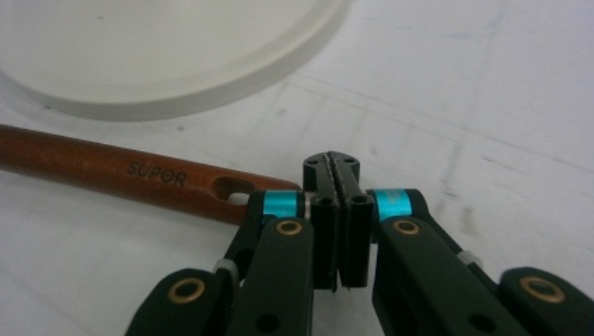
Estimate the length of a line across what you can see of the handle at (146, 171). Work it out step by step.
Physical size ≈ 1.7 cm
Opposite edges: (140, 201), (150, 154)
Size in pixels = √((150 - 140)² + (201 - 154)²) = 48 px
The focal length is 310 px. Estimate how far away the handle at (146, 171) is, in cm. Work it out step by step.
Depth = focal length · physical size / size in pixels = 310 · 1.7 / 48 = 11.0 cm
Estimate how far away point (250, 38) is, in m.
0.141
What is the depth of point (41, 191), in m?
0.121
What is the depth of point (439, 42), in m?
0.150
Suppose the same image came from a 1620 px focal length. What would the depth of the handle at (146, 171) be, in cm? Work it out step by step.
Depth = focal length · physical size / size in pixels = 1620 · 1.7 / 48 = 57.4 cm
